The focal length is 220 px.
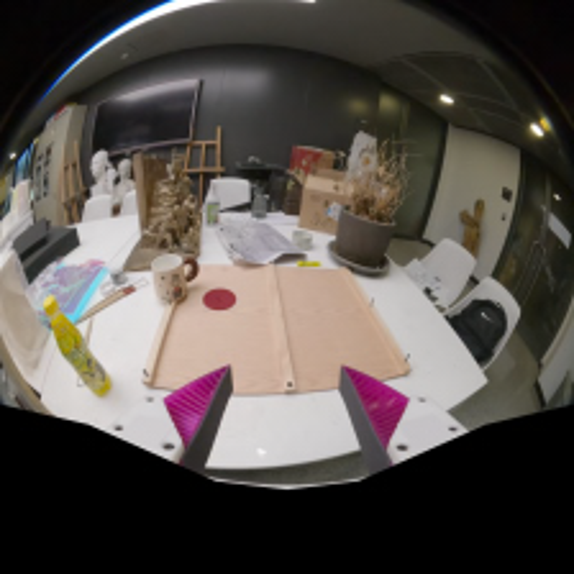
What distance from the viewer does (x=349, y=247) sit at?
80.0 centimetres

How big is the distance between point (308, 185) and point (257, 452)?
107.1 centimetres

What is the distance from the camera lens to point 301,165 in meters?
2.093

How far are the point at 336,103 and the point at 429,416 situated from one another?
3049 mm

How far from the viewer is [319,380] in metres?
0.423

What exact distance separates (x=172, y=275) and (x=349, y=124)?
111.48 inches

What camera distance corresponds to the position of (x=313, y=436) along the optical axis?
322 millimetres

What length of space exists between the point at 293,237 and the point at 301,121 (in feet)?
6.874

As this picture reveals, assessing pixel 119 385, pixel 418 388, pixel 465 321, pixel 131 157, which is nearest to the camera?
pixel 119 385

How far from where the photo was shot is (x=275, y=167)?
2.104 m

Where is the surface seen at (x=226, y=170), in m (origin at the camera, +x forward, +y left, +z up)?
(2.293, 0.704, 1.346)

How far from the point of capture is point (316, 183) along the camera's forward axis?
103.1 centimetres

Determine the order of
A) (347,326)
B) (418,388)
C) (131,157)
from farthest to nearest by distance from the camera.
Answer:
(131,157) → (347,326) → (418,388)

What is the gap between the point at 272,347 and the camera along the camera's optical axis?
48.2cm

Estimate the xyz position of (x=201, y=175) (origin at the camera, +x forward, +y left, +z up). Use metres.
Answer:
(2.253, 1.008, 1.294)

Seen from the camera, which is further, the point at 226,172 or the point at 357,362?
the point at 226,172

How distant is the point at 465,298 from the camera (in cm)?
103.7

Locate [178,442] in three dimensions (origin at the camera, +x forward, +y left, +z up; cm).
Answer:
(6.6, 4.4, -6.3)

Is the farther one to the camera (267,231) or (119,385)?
(267,231)

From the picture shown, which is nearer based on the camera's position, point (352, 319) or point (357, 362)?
point (357, 362)

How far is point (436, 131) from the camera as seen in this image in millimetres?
2461

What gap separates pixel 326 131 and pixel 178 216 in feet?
7.751

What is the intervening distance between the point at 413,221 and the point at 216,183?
3.374 meters
